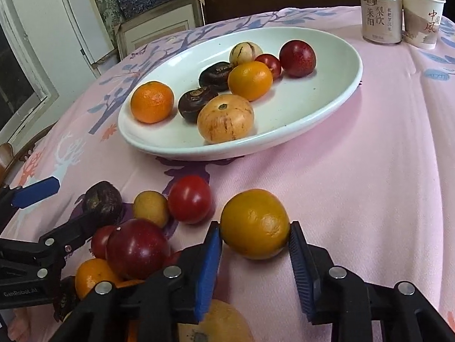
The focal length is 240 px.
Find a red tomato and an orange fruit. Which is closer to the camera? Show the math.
Red tomato: at (190, 199), depth ≈ 13.8 cm
Orange fruit: at (255, 223), depth ≈ 10.7 cm
Depths: 10.7 < 13.8
Answer: orange fruit
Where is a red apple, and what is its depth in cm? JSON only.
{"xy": [136, 248], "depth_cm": 10.8}
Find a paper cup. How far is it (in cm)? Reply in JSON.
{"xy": [422, 17], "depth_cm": 21.1}
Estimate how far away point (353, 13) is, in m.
0.38
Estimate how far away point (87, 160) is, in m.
0.24
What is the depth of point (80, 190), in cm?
20.8
